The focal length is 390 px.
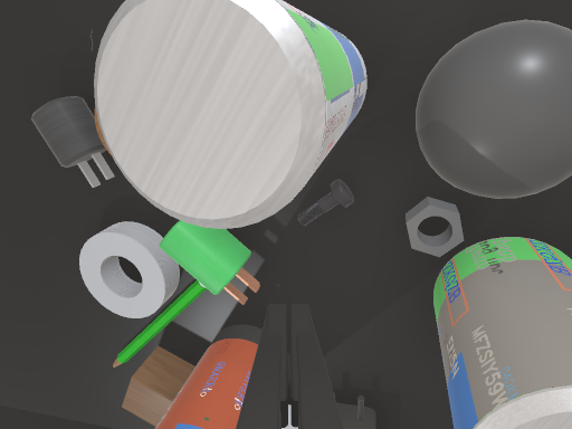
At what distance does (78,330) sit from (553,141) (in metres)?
0.34

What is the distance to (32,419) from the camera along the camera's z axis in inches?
70.23

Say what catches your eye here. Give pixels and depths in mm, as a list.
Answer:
- ball (501, 111): 124 mm
- nut (438, 240): 204 mm
- plug (210, 257): 213 mm
- can (222, 103): 76 mm
- charger (72, 135): 217 mm
- bolt (327, 202): 208 mm

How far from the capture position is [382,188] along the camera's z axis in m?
0.21

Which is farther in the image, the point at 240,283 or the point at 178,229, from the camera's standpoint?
the point at 240,283

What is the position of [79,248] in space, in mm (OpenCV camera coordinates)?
(-151, 25, 282)

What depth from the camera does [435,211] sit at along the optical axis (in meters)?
0.19

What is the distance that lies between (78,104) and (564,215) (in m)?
0.27

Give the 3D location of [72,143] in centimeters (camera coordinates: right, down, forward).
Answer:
(-12.1, -4.0, 21.8)

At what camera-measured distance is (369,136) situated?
201 millimetres

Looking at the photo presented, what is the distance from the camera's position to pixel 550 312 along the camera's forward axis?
138 mm

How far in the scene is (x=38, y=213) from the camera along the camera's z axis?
0.28 meters

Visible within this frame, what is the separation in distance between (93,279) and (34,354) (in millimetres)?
144

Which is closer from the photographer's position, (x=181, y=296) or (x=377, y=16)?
(x=377, y=16)

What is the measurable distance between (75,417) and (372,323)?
302 mm

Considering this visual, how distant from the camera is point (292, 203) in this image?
226mm

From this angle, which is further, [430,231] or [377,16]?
[430,231]

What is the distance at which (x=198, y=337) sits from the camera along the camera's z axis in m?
0.28
